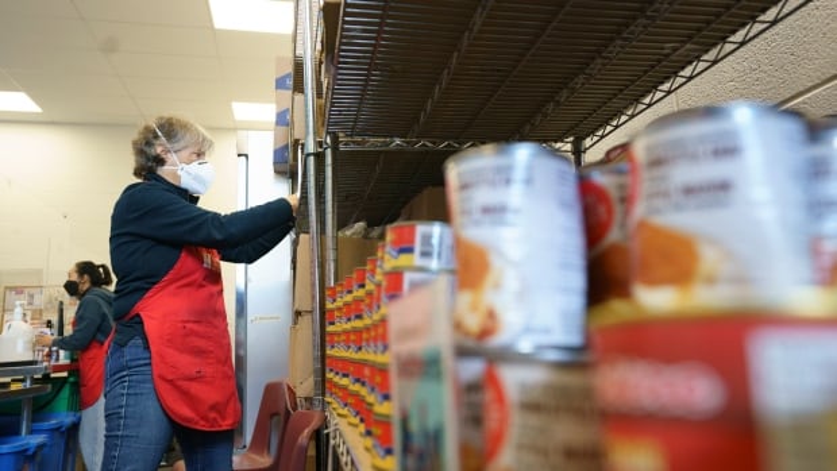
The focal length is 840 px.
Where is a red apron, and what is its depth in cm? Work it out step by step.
Location: (192, 343)
Edges: (184, 248), (203, 429)
Apparent size = √((203 - 184)² + (429 - 248)²) = 182 px
True size ≈ 52.0 cm
Depth = focal length · true size / apparent size = 840 · 52.0 / 182 = 240.0 cm
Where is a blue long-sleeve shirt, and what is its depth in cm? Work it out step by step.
Location: (177, 228)
Edges: (111, 254), (292, 209)
Apparent size = √((292 - 111)² + (254 - 209)²) = 187 px
True size ≈ 53.4 cm
Depth = focal length · true size / apparent size = 840 · 53.4 / 187 = 239.9 cm
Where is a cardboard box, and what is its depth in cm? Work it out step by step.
Location: (301, 355)
Edges: (300, 396), (303, 312)
Apparent size = √((303 - 300)² + (396 - 312)²) = 84 px
True size ≈ 28.7 cm
Depth = focal length · true size / apparent size = 840 · 28.7 / 84 = 287.0 cm
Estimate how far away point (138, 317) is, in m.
2.374
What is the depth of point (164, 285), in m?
2.403
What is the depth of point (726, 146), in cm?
103.7
